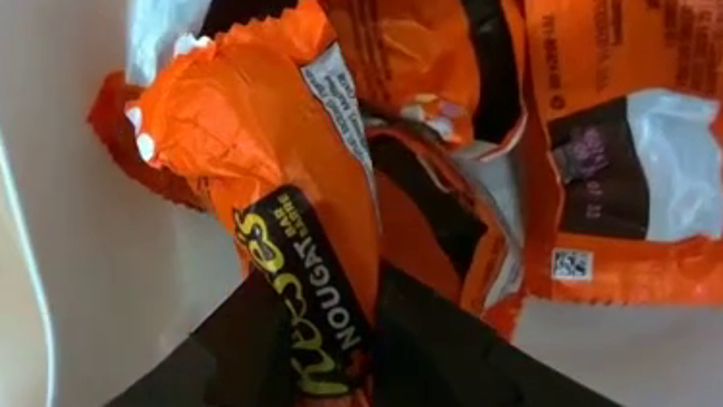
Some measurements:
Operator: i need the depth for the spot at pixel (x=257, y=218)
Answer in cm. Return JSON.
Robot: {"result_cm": 8.5}
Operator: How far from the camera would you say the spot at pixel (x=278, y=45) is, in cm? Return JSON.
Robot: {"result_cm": 9.0}
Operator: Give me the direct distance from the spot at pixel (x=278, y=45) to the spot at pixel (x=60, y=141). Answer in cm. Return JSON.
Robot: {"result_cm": 4.4}
